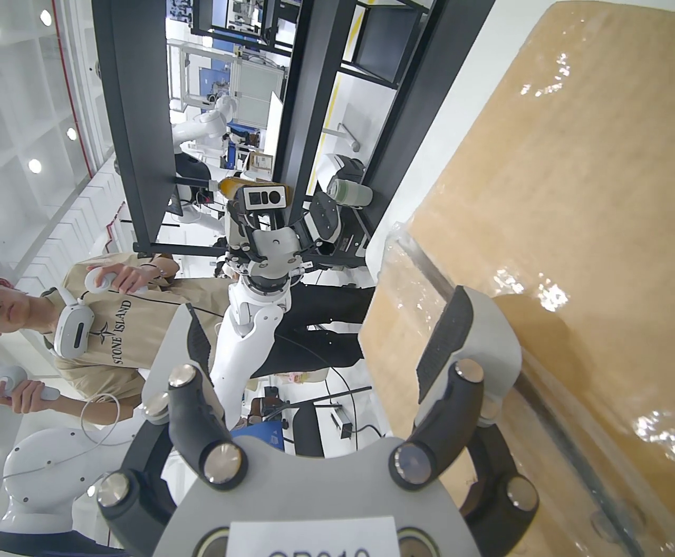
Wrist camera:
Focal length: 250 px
Which sits in front relative to the camera, the box at pixel (527, 211) or the surface at (100, 291)?
Answer: The box at pixel (527, 211), it seems.
So is the surface at (281, 152) further from the camera than 42 inches, would you say?
Answer: no
Is the surface at (295, 102) farther from the camera than the surface at (419, 342)?
Answer: yes
Tell me how far into the scene the surface at (567, 165) sits, measured from the camera.
Answer: Its depth is about 3.6 inches.
Guess how far the surface at (66, 478) is from the lens.
Answer: Estimated at 12.2 inches.
